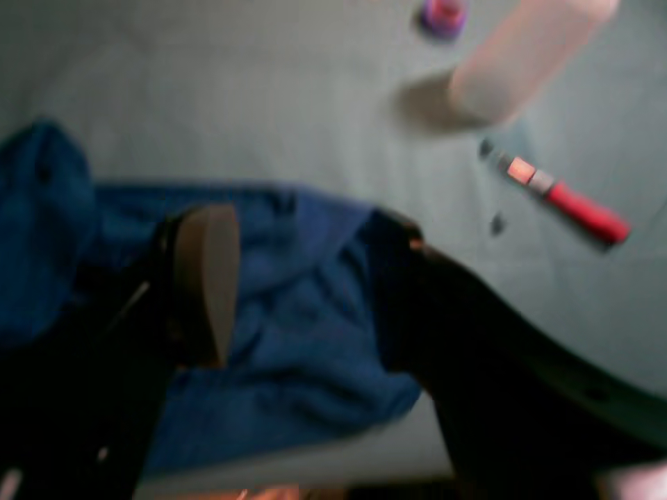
Seen from the camera, the t-shirt at (285, 334) lies at a depth of 264 mm.
The camera is separated from the spot at pixel (467, 237) by 351 mm.
In the real scene, the t-shirt at (285, 334) and the spot at pixel (451, 181) are separated by 215 mm, point to point.
The distance separating the spot at pixel (467, 237) and the spot at pixel (397, 188) is roughly 76 mm.
